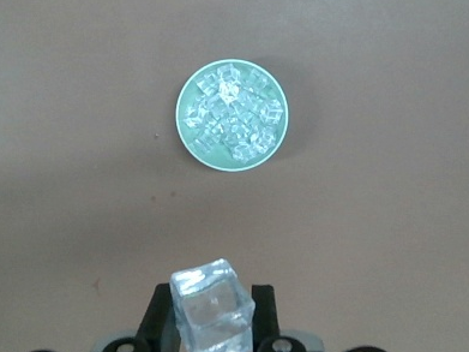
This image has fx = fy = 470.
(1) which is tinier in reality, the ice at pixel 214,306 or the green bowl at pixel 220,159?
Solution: ice
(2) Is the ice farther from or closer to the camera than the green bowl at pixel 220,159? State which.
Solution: closer
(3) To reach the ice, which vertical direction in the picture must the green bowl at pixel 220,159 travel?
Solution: down
